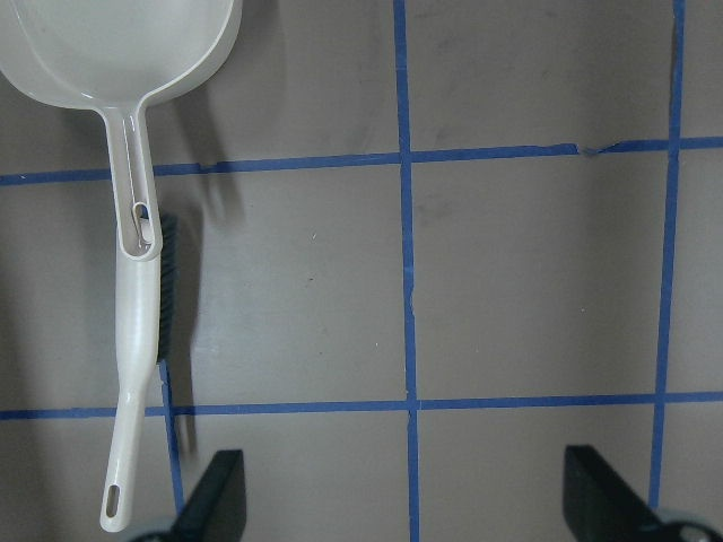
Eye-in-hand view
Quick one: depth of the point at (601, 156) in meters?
0.465
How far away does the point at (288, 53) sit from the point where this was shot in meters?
0.464
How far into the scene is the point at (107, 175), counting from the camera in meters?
0.491
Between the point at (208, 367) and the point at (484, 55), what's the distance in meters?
0.387
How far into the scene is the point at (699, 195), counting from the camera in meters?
0.467
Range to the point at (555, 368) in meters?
0.502
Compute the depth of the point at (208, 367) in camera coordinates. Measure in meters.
0.518
